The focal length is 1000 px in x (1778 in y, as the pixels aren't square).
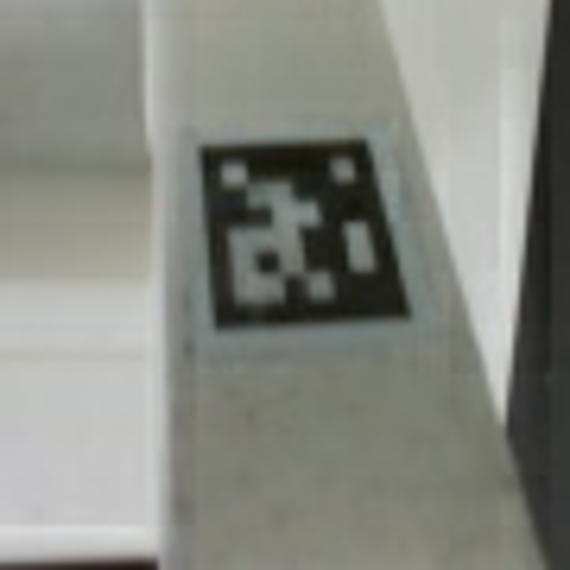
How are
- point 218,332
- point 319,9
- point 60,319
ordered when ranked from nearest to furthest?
point 218,332 < point 319,9 < point 60,319

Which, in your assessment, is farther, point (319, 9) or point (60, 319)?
point (60, 319)

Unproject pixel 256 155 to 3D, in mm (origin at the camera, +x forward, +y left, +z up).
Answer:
(113, 3, 8)

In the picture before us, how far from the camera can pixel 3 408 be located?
0.154 meters

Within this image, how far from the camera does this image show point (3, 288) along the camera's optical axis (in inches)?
5.91

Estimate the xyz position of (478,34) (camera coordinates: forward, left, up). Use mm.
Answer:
(151, -29, 21)

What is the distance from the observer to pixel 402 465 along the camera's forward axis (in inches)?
3.53

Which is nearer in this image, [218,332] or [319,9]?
[218,332]

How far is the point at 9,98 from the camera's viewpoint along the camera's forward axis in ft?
0.551

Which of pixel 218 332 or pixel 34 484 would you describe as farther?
pixel 34 484

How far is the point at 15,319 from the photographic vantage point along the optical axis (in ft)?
0.497

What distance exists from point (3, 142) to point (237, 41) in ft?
0.203

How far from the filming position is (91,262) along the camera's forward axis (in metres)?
0.156

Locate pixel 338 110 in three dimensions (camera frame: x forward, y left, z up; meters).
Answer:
(0.118, -0.006, 0.012)

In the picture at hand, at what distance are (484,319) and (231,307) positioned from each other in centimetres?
7.5

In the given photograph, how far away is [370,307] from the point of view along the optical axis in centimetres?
10.1

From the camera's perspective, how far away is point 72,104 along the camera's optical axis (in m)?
0.170

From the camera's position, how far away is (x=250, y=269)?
0.335 ft

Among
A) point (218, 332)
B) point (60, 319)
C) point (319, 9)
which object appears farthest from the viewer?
point (60, 319)

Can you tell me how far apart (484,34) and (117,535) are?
73 millimetres

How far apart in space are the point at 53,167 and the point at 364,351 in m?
0.090

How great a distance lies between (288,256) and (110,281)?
5.6 cm

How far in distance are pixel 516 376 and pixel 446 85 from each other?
0.199 feet
